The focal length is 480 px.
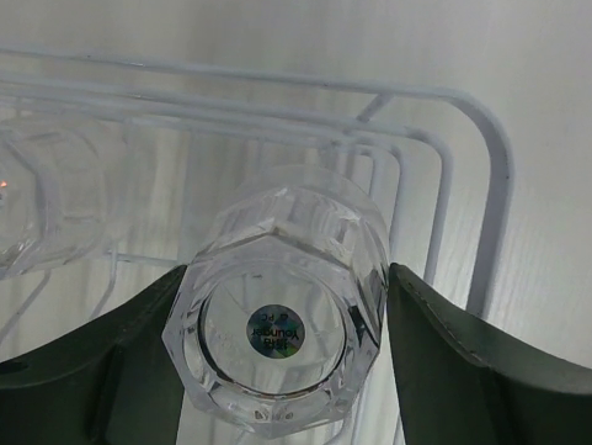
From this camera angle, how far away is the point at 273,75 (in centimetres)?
22.4

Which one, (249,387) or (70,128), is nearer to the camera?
(249,387)

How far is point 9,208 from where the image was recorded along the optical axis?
0.471 ft

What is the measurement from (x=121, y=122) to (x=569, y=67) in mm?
212

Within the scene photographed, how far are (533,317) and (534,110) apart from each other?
0.103m

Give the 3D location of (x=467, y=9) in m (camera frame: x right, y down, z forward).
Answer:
(0.078, -0.097, 0.218)

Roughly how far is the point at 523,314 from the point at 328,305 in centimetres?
17.2

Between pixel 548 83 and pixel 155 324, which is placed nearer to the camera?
pixel 155 324

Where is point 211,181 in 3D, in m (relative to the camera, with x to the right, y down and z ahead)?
(-0.041, -0.020, 0.234)

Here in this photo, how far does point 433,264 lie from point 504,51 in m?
0.105

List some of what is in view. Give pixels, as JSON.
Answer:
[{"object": "clear cup", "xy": [281, 332]}]

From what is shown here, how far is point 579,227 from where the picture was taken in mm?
236

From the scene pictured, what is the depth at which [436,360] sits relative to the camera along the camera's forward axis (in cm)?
9.4

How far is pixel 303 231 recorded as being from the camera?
0.380 feet

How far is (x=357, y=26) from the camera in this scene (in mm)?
220

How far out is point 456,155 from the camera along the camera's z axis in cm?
23.1

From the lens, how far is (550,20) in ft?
0.717

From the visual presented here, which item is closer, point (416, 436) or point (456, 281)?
point (416, 436)
